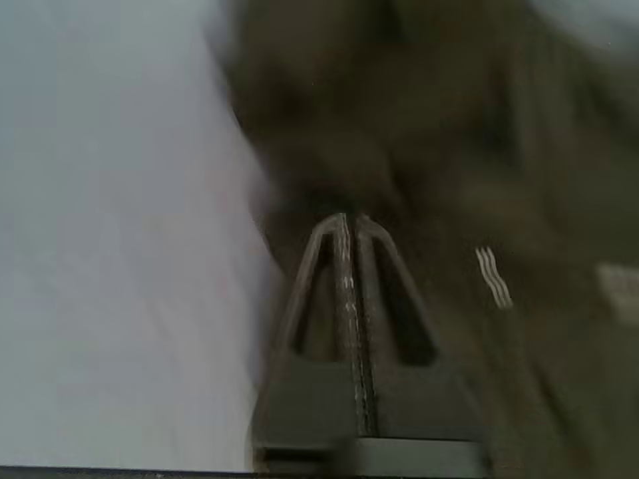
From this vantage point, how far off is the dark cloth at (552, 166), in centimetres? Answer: 23.2
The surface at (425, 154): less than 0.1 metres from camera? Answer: No.
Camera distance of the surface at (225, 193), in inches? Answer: 9.0
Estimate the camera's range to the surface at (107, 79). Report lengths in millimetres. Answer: 255
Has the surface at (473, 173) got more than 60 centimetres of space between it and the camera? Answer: No.
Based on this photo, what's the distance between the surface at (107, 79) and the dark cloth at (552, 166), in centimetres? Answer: 25.6
